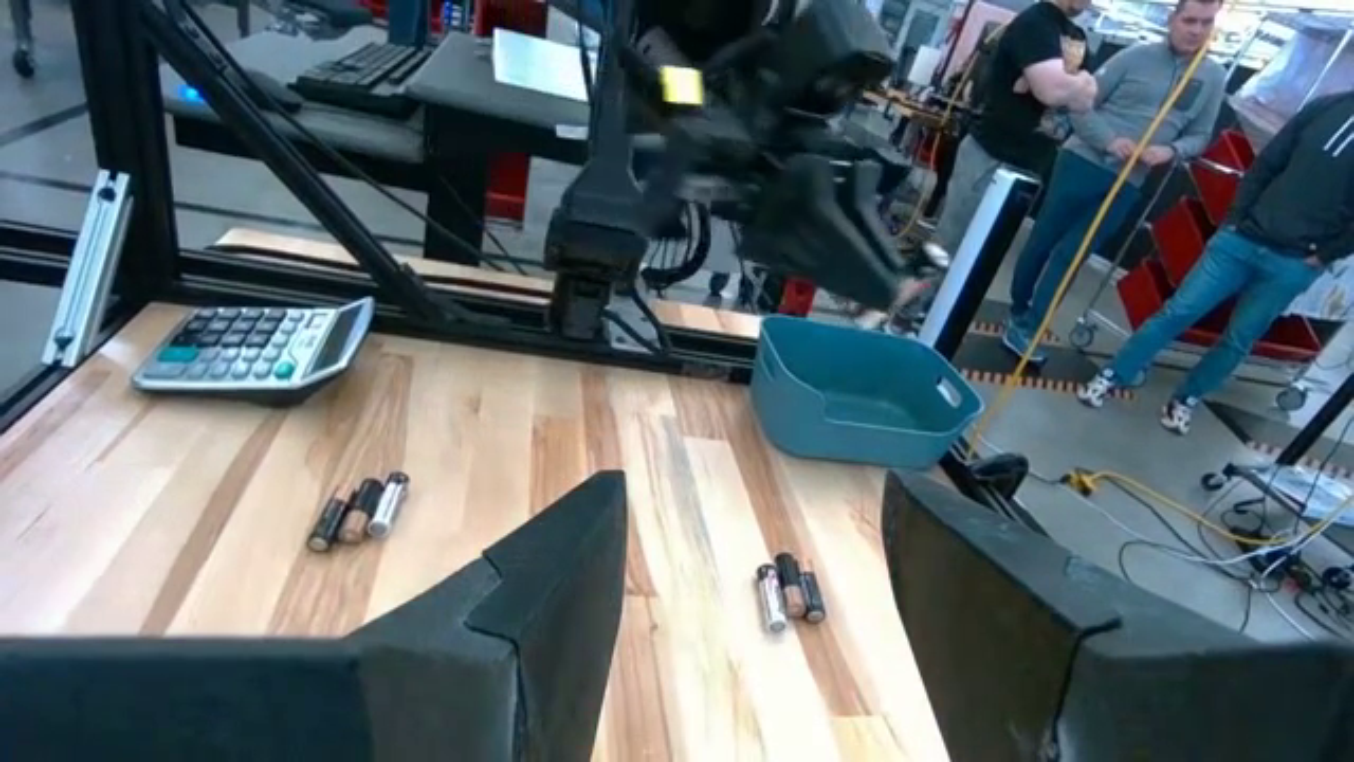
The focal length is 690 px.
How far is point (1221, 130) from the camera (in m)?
3.215
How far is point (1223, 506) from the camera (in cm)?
264.1
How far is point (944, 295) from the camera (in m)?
2.692
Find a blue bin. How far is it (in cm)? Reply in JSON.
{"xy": [862, 401], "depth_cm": 74.2}
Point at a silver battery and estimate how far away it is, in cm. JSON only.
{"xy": [396, 483], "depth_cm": 45.2}
